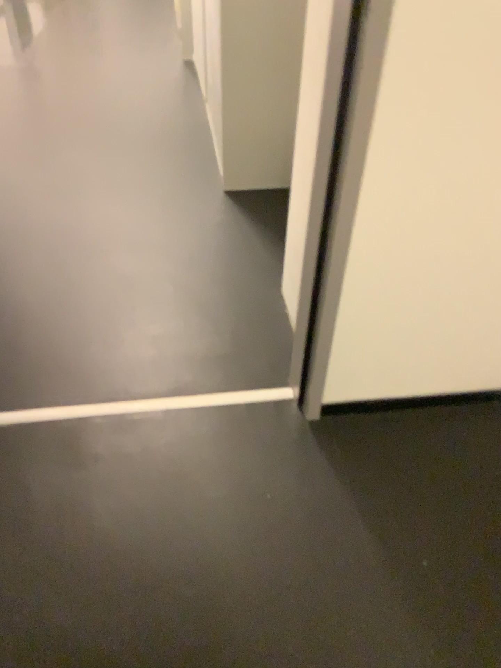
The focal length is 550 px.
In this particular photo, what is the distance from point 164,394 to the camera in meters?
1.50

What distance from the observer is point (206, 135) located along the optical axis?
2941 millimetres

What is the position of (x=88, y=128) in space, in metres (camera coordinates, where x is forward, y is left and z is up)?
(2.98, 0.88, 1.09)

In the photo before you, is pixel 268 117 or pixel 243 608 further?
pixel 268 117

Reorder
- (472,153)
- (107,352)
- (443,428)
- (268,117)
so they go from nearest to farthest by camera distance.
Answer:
(472,153), (443,428), (107,352), (268,117)

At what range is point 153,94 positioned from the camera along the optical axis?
135 inches

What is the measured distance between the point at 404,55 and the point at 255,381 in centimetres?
93

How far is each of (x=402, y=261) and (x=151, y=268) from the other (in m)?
1.05

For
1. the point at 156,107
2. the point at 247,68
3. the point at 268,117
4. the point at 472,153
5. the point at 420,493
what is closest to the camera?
the point at 472,153

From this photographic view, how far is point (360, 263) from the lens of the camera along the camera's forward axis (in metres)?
1.15

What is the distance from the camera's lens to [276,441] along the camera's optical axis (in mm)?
1396

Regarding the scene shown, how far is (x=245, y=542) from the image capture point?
1.18 meters

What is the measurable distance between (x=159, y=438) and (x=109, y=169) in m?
1.63

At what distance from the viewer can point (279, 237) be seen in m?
2.17

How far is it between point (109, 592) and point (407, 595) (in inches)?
23.7

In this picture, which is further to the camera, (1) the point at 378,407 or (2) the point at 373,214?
(1) the point at 378,407

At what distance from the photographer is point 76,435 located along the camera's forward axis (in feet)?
4.55

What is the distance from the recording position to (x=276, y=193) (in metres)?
2.45

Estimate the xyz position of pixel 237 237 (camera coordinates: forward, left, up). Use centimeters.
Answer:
(214, 5, 35)

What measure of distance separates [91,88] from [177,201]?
1.64m

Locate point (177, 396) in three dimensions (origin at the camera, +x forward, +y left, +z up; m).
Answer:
(1.49, 0.20, -0.19)

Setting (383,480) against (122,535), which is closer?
(122,535)

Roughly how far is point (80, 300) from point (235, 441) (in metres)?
0.77
